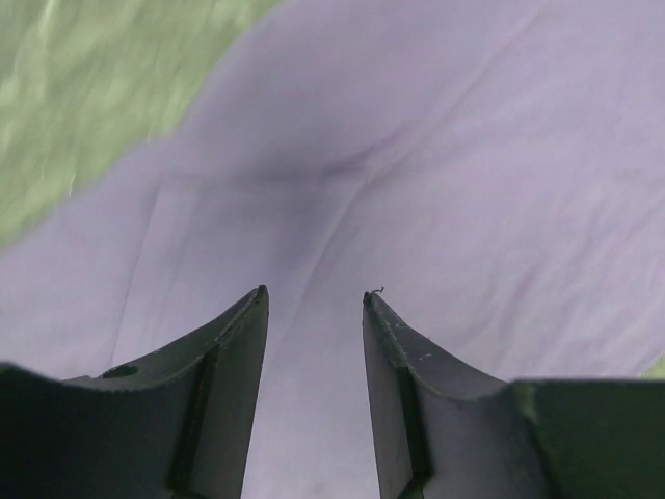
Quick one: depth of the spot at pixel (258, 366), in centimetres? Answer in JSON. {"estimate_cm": 13.0}
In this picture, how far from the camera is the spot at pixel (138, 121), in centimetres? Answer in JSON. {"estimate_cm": 20.4}
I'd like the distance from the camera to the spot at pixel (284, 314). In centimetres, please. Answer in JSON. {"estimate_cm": 24.4}
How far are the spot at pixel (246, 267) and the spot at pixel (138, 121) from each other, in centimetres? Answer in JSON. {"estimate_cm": 9.4}
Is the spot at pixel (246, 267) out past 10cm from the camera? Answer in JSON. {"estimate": true}
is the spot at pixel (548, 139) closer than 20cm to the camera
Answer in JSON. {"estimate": false}
